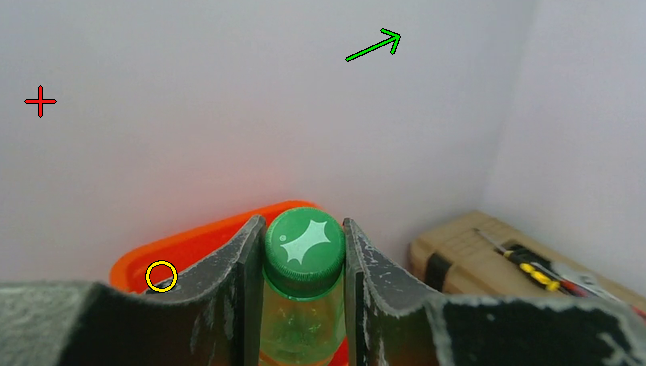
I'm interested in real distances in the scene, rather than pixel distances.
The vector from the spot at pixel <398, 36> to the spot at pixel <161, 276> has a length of 51 cm.
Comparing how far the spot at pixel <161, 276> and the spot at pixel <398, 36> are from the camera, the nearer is the spot at pixel <161, 276>.
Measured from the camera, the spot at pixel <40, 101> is 37 cm away.
